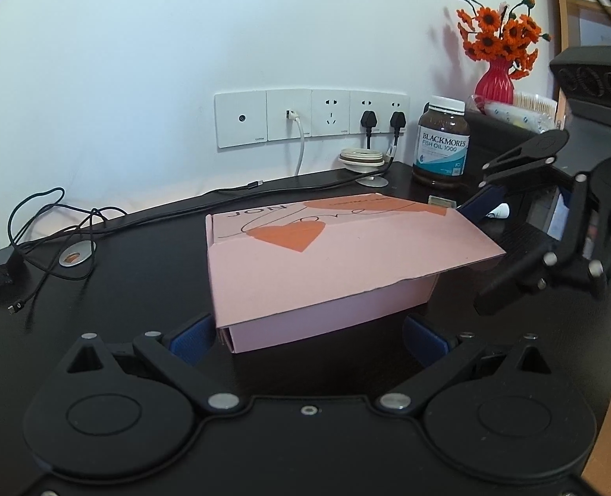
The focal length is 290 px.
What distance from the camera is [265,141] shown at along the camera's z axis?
47.6 cm

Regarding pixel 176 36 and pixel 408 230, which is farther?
pixel 176 36

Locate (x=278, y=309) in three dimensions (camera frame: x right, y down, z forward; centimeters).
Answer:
(-1.2, 2.6, 12.5)

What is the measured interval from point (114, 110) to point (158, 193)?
6.09 inches

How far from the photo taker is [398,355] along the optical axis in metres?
0.20

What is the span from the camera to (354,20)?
430 mm

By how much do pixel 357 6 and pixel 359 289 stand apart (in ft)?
1.86

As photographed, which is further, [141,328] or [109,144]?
[109,144]

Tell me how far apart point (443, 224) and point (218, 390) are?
0.17 metres

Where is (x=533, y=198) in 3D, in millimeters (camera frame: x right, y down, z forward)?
(422, -90, 417)

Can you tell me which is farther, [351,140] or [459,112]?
[351,140]

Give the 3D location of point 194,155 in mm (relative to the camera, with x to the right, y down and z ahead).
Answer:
(-177, -147, 427)

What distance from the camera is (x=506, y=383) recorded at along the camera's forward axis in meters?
0.06

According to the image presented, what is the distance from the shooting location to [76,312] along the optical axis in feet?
0.71

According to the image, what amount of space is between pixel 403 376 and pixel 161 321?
0.20m

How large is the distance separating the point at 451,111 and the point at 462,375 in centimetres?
48.7

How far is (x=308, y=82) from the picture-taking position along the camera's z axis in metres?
0.46

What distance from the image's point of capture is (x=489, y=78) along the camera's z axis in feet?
1.71

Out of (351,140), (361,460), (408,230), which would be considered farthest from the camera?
(351,140)

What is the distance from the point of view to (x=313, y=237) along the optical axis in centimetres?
16.7

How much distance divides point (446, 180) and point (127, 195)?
534mm

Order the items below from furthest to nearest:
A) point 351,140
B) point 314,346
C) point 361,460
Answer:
point 351,140 → point 314,346 → point 361,460

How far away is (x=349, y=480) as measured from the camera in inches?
1.46
